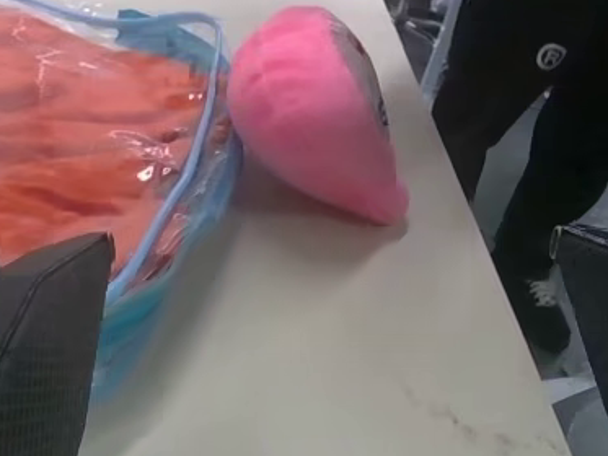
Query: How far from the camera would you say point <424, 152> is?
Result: Approximately 35.0cm.
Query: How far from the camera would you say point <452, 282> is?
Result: Approximately 26.4cm.
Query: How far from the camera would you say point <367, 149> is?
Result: Approximately 24.8cm.
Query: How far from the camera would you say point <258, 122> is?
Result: Approximately 24.2cm.
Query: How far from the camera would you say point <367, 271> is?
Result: Approximately 25.7cm.
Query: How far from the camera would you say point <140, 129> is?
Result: Approximately 24.8cm.
